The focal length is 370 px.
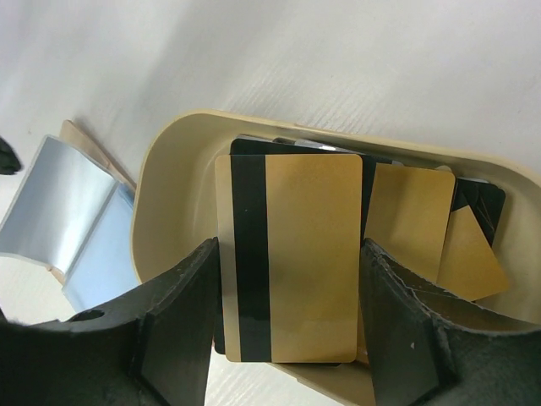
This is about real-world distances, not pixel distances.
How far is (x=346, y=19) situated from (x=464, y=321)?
16.4cm

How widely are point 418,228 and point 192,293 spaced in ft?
0.30

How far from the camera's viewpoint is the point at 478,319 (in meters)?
0.07

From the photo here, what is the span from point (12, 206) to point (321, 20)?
232 mm

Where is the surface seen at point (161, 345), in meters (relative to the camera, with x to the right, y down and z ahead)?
(-0.023, 0.030, 0.079)

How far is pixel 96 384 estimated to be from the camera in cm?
5.9

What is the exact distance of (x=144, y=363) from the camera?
0.07 meters

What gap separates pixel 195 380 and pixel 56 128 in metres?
0.27

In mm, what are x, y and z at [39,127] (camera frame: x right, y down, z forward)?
(-188, -62, 308)

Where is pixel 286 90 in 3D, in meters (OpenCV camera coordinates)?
(0.009, -0.061, 0.198)

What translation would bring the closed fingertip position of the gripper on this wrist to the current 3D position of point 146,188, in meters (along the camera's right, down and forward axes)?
(-0.073, -0.025, 0.047)

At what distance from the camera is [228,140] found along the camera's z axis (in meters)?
0.20

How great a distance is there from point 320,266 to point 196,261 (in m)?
0.05

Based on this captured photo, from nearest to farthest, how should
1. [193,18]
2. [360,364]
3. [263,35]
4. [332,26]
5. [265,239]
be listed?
[265,239] < [360,364] < [332,26] < [263,35] < [193,18]

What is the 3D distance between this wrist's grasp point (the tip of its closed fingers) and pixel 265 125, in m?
0.06

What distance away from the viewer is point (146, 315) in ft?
0.25

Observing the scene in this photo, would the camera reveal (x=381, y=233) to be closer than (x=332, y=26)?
Yes

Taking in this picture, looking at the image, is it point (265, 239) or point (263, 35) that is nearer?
point (265, 239)

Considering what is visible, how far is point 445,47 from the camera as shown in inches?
6.25

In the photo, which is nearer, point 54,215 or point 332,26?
point 332,26

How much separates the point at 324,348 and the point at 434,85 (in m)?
0.12

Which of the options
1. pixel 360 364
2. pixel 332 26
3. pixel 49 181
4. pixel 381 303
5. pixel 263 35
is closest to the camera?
pixel 381 303

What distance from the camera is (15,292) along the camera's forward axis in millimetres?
326

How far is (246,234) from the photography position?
139mm

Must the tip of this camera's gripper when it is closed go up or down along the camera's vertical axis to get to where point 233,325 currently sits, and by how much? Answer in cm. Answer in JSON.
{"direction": "down", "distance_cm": 3.1}

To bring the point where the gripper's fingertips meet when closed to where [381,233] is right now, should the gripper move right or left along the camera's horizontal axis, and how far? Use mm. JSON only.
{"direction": "right", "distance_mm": 39}

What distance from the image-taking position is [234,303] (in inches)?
5.68
